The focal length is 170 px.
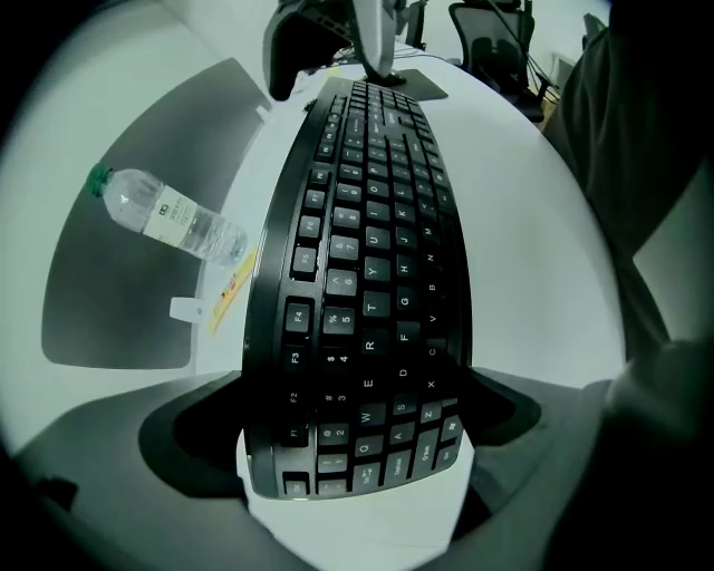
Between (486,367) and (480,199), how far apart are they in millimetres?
152

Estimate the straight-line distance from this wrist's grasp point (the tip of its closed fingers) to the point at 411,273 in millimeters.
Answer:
68

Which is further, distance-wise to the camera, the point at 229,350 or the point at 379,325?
the point at 229,350

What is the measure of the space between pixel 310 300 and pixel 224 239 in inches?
7.47

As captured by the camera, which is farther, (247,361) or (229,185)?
(229,185)

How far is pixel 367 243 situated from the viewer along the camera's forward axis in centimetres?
10.8

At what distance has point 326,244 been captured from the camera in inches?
4.05

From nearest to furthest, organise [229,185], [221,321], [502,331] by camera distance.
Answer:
[502,331] < [221,321] < [229,185]

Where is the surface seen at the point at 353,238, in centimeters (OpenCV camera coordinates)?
(-0.3, -3.2, 10.7)

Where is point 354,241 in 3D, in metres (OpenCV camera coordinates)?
(-0.002, -0.029, 0.107)

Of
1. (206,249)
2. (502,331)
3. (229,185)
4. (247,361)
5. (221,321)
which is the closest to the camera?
(247,361)

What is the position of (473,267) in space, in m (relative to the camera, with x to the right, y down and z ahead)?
(0.097, -0.016, 0.123)

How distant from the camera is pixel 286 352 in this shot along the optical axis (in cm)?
8.8

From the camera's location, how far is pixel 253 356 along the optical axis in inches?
3.22

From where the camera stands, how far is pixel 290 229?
0.100 m

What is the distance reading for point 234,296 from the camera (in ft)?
0.673

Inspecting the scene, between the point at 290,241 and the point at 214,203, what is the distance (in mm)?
327

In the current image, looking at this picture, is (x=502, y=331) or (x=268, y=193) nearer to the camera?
(x=502, y=331)

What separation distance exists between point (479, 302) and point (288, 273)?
0.141m

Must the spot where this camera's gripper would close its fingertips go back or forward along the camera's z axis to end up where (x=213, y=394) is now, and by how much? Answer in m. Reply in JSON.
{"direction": "back", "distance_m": 0.055}

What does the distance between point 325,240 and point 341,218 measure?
2.0 centimetres

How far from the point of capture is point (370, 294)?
104mm

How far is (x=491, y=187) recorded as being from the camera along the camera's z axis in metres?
0.129

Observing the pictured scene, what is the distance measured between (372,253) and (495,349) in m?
0.121

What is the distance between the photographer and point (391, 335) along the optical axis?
0.103 metres

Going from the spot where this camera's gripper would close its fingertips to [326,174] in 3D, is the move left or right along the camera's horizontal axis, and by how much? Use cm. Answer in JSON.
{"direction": "left", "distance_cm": 3.1}

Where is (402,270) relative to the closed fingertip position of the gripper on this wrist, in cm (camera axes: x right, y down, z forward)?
(2.2, -6.4, 0.0)
